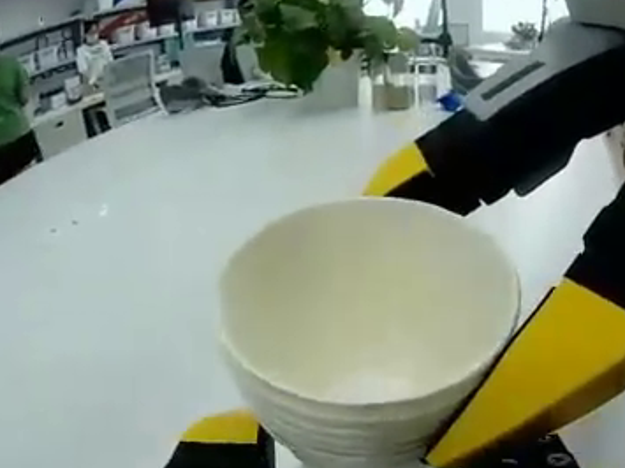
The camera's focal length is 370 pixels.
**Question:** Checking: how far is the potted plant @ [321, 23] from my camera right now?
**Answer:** 61.7 cm.

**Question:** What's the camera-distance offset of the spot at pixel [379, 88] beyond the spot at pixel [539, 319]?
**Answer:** 67.4 cm.

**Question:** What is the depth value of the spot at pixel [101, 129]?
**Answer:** 254.1 cm.

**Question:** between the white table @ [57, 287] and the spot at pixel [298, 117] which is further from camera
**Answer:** The spot at pixel [298, 117].

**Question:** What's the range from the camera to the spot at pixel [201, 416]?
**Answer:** 18.5 cm.

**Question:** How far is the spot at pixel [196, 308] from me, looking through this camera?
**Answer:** 26.7 cm.

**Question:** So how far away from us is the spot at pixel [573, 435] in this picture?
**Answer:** 13.6 cm.

